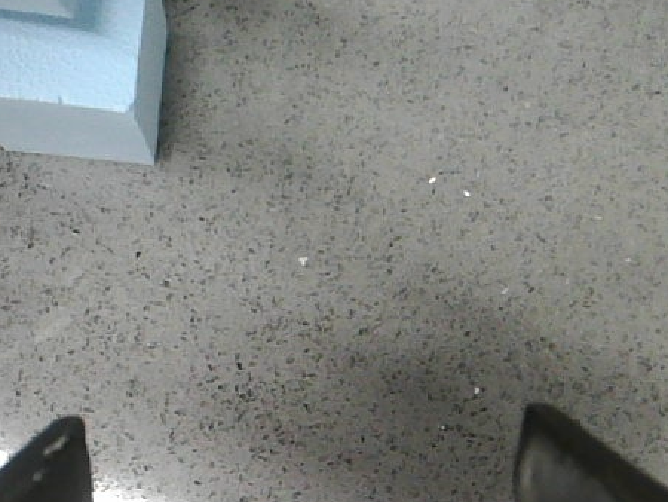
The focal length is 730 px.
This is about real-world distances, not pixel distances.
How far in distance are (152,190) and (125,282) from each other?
40 millimetres

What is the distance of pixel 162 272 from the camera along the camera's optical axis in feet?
0.964

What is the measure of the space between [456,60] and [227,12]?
10.3 centimetres

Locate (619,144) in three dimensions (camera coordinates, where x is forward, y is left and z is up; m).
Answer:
(0.332, -0.126, 0.047)

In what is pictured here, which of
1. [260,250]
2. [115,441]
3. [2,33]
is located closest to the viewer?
[2,33]

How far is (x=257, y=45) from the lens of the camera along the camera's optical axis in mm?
318

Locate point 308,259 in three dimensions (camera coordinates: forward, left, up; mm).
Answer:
(303, 11, -3)

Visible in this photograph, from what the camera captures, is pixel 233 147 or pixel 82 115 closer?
pixel 82 115

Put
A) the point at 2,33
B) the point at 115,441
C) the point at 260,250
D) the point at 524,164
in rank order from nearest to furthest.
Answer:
the point at 2,33 < the point at 115,441 < the point at 260,250 < the point at 524,164

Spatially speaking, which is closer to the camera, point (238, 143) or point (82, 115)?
point (82, 115)

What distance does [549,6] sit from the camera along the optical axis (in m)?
0.341

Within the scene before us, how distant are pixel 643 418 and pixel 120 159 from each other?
0.788 feet

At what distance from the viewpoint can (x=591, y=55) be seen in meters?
0.339

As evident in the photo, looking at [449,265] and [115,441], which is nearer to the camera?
[115,441]

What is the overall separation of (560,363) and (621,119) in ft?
0.371

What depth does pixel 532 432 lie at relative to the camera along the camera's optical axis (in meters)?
0.111

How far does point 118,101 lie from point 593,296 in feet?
0.683

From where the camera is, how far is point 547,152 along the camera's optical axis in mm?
327

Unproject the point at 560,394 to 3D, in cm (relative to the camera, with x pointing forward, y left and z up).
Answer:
(30.7, -9.3, -5.9)

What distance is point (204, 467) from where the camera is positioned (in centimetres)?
28.2

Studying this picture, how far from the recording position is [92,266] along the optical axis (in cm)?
29.0

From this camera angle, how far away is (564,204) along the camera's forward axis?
1.061 ft
